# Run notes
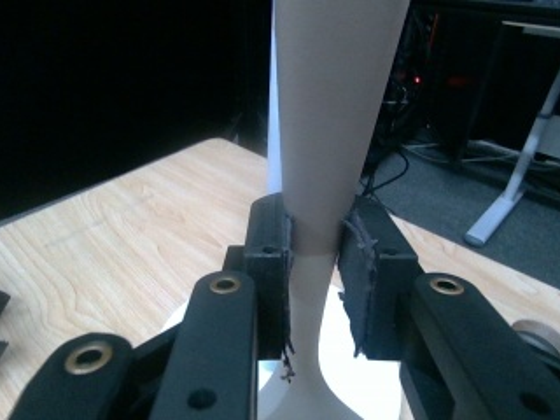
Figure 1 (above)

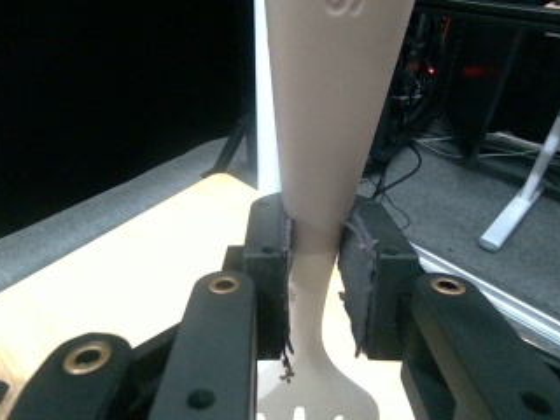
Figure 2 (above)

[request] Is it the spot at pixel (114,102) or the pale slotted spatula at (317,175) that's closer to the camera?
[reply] the pale slotted spatula at (317,175)
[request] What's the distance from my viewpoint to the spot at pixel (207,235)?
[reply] around 54.4 centimeters
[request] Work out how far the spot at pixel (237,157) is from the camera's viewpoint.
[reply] around 177.8 centimeters
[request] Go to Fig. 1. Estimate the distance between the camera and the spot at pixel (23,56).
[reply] around 116.2 centimeters
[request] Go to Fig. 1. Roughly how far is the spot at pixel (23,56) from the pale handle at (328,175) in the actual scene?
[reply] around 142.9 centimeters
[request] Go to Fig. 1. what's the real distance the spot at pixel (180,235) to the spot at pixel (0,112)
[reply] around 110.6 centimeters
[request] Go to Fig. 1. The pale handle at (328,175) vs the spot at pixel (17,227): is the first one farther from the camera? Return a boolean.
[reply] false
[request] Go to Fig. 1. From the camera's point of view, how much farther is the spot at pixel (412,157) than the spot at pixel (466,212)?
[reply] around 37.4 centimeters
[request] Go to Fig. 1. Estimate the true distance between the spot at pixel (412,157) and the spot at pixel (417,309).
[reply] around 192.3 centimeters
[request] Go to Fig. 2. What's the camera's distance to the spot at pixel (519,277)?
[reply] around 120.8 centimeters
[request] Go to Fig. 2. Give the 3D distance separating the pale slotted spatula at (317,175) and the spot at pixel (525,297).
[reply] around 132.6 centimeters
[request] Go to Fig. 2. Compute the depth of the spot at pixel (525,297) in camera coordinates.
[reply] around 115.1 centimeters
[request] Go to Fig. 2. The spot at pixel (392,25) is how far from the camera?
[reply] around 6.1 centimeters
